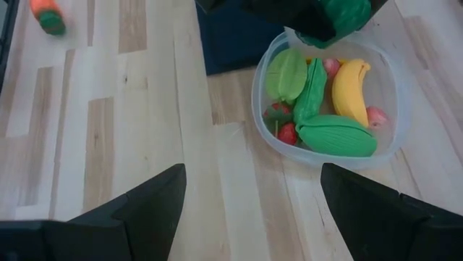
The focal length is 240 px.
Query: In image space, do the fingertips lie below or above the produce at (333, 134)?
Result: Below.
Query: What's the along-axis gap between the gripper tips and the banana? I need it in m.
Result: 0.193 m.
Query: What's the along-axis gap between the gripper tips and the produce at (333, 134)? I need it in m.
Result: 0.134 m.
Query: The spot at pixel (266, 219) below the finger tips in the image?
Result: Yes.
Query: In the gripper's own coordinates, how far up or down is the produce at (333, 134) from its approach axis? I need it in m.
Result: Down by 0.034 m.
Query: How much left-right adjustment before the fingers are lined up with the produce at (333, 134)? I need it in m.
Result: Right by 0.096 m.
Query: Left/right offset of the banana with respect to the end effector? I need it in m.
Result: Right by 0.131 m.
